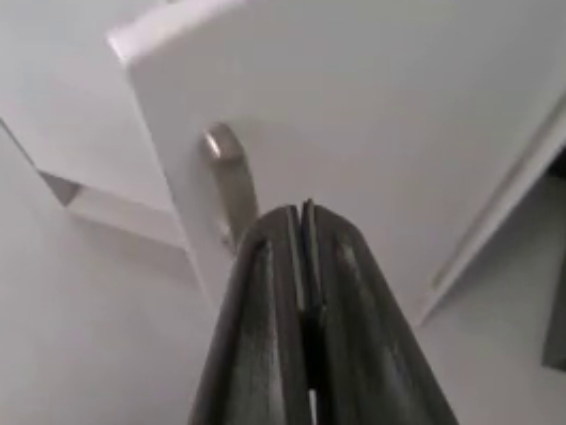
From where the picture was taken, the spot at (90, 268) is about 109.1 cm away.
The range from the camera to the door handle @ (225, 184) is 27.6 cm.
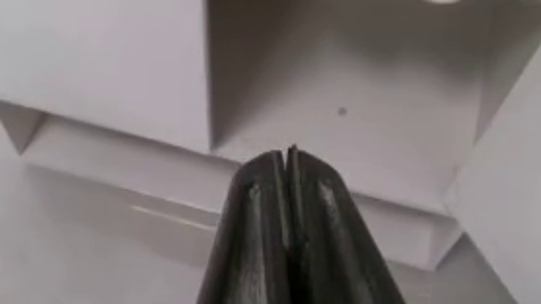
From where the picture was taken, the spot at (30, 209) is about 85.7 cm away.
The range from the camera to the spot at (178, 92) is 63.4 cm.
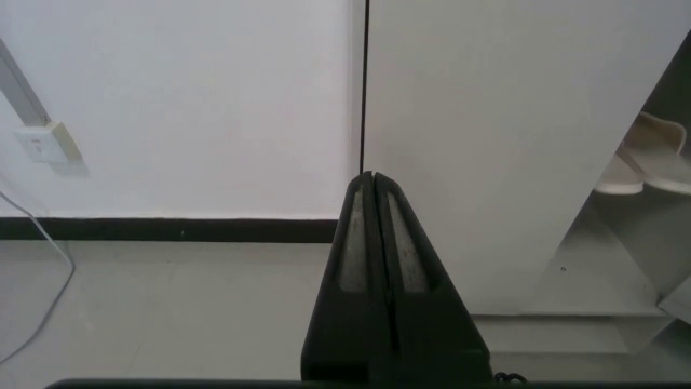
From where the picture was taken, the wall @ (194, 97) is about 69.3 cm away.
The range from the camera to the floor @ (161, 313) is 80.2 cm.
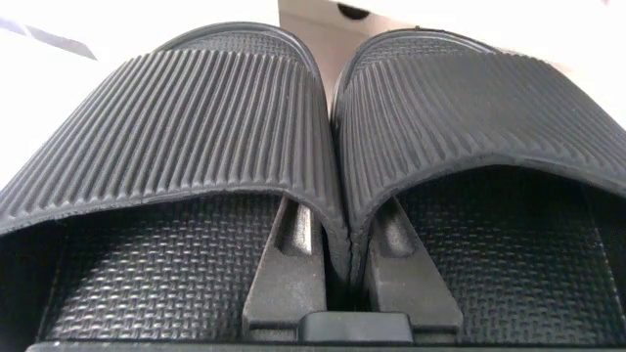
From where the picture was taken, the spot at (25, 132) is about 100.2 cm away.
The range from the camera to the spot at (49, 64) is 110.8 cm.
